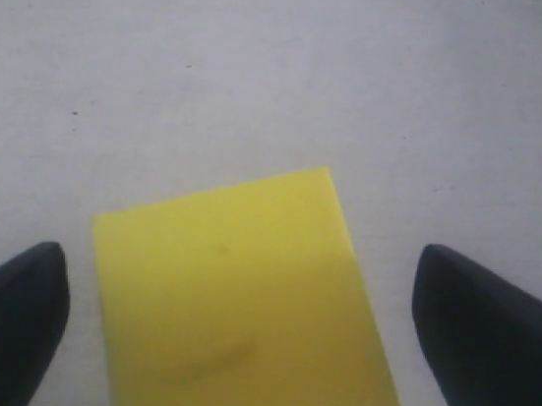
When you look at this picture and think about how far things are from the camera, which would you say is nearer, the spot at (356,230) or the spot at (354,276)?
The spot at (354,276)

When you look at this picture and think about how far things are from the camera, which would you say is nearer, the spot at (43,271) or the spot at (223,84)?
The spot at (43,271)

When you look at this picture and think about how far things are from the camera, which would you say is nearer, the spot at (59,290) or the spot at (354,142)?
The spot at (59,290)

